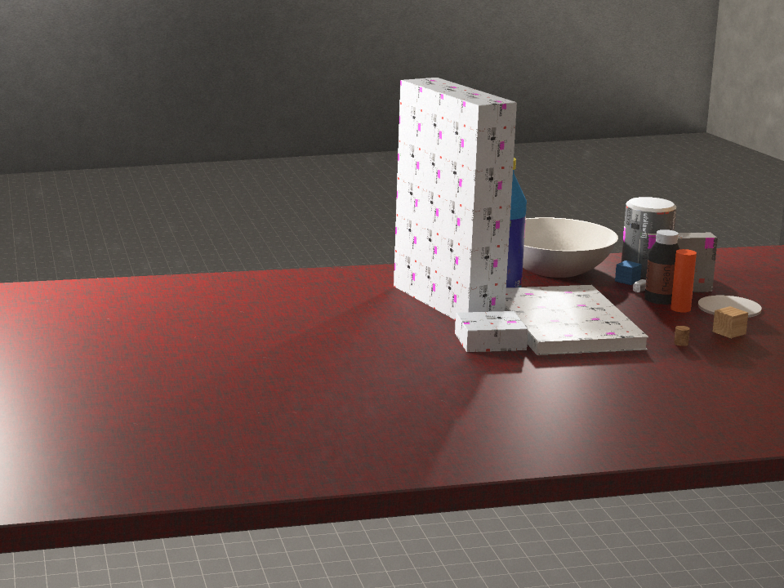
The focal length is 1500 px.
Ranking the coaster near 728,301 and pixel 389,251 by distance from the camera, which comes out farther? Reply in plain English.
Comparing the coaster near 728,301 with pixel 389,251, the object at greater depth is pixel 389,251.

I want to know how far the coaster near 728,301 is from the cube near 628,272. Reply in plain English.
Taking depth into account, the coaster near 728,301 and the cube near 628,272 are 0.15m apart.

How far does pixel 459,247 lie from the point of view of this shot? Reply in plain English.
Along the camera's viewing axis, pixel 459,247 is 1.98m out.

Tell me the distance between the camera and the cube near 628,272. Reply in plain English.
The cube near 628,272 appears at a camera distance of 2.19m.

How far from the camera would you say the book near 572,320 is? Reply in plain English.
The distance from the camera to the book near 572,320 comes out to 1.98m.

